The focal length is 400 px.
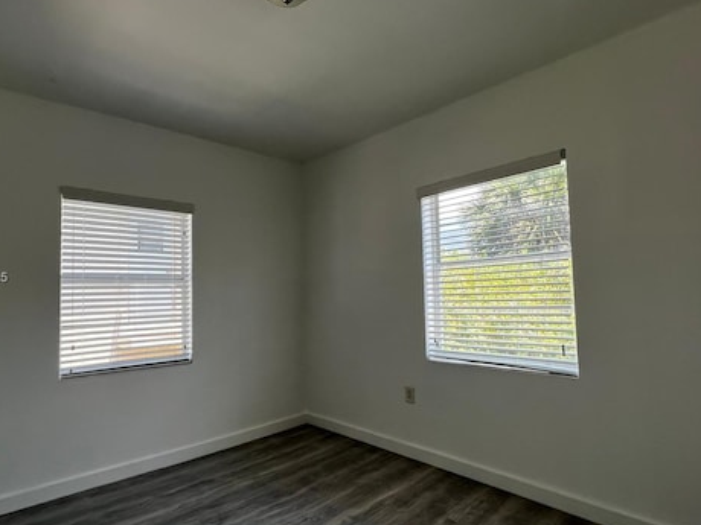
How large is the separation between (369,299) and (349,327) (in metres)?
0.34

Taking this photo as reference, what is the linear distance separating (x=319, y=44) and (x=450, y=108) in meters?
1.19

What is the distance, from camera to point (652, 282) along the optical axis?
2.21 meters

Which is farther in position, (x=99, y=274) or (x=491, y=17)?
(x=99, y=274)

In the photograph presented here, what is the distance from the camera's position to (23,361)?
2226 millimetres

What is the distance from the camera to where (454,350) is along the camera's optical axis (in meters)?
2.92

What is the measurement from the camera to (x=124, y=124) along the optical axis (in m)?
2.78

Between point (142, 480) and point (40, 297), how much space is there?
4.63 ft

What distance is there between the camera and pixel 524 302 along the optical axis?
8.59 ft

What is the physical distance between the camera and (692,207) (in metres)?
2.14

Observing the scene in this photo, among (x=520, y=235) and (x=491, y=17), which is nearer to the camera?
(x=491, y=17)

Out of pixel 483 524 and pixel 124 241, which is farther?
pixel 124 241

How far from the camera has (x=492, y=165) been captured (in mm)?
2770

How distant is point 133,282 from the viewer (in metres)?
2.77

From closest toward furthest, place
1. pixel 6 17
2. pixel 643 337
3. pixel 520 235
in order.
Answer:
pixel 6 17 → pixel 643 337 → pixel 520 235

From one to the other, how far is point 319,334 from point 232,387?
3.07 feet

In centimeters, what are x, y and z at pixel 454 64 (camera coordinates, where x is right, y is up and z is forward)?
(58, 114, 248)

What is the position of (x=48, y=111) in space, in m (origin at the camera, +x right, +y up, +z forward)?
(-1.97, 0.98, 2.44)

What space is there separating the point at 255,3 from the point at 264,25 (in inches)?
5.6

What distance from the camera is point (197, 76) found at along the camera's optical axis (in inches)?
92.7

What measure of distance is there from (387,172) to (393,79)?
864 mm

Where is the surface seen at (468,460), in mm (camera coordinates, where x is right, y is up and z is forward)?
(771, -1333, 2787)

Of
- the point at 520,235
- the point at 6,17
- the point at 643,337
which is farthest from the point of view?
the point at 520,235
